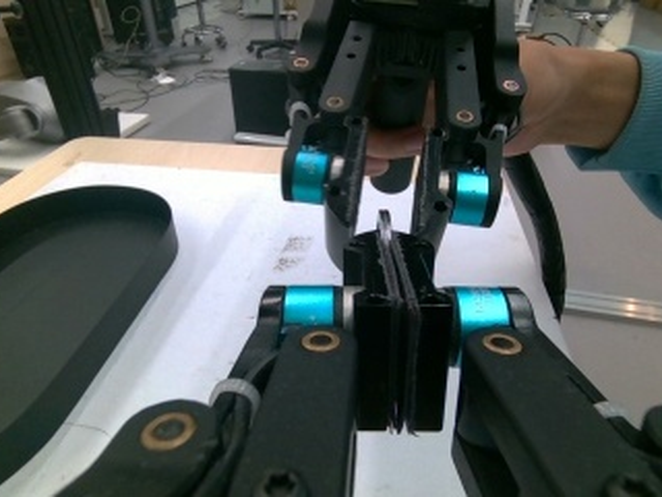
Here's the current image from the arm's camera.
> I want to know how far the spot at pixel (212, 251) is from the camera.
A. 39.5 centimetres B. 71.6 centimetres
A
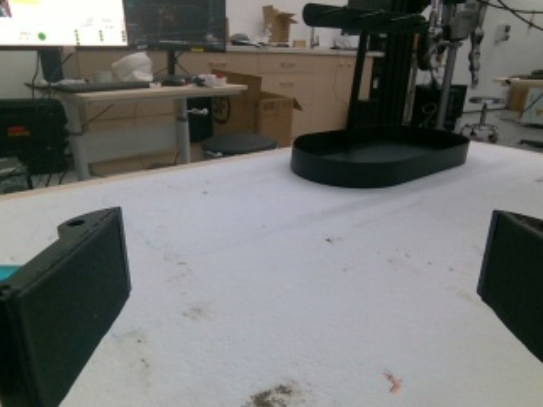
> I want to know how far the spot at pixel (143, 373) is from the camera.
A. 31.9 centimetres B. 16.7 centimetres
B
